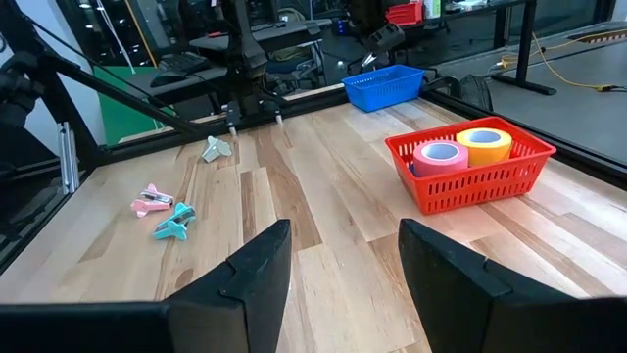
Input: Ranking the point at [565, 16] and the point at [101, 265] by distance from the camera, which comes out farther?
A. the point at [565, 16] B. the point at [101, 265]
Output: A
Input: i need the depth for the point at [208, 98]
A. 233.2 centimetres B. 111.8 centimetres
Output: B
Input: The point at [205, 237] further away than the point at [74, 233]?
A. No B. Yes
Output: A
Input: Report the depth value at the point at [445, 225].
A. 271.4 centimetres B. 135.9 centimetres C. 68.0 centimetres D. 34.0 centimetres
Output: D
